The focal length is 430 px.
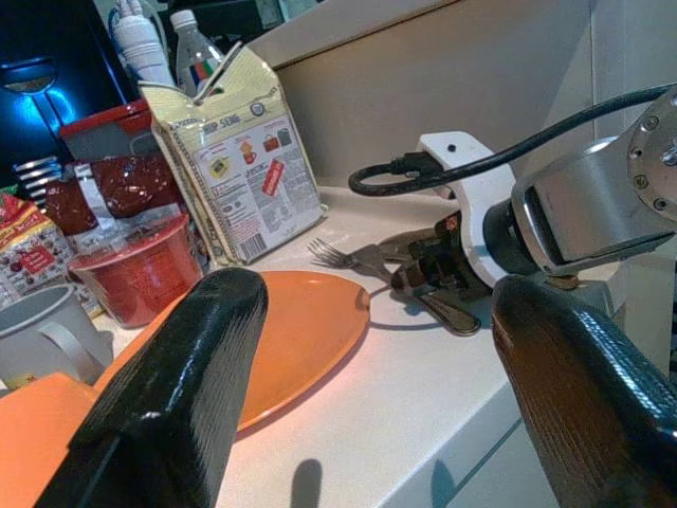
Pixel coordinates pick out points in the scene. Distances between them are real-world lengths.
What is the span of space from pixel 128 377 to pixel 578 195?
198mm

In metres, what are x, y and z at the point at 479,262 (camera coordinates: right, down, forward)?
(0.079, 0.007, 0.247)

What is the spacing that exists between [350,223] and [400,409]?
0.310 m

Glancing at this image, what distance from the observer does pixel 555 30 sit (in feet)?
0.897

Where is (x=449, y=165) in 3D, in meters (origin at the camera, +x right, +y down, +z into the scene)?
(0.065, -0.052, 0.262)

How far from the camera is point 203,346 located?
67 mm

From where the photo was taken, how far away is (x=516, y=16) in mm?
288

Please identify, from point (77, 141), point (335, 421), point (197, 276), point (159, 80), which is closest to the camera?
point (335, 421)

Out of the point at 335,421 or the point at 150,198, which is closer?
the point at 335,421

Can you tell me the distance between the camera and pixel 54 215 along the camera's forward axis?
486 mm

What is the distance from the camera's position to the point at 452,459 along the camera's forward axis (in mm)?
221

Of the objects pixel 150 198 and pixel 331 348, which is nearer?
pixel 331 348

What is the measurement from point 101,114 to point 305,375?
17.91 inches

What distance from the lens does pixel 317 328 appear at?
330 mm

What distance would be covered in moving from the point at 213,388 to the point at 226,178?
0.426m

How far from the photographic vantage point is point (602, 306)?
0.288 meters

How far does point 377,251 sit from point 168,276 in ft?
0.697

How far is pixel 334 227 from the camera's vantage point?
532 millimetres

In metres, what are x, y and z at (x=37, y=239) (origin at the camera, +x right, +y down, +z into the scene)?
(-0.324, -0.012, 0.454)

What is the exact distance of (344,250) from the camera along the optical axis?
45.8cm

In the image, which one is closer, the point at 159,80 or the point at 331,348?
the point at 331,348

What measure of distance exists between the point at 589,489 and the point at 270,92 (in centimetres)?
49.7

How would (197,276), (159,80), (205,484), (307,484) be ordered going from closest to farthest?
(205,484) → (307,484) → (197,276) → (159,80)
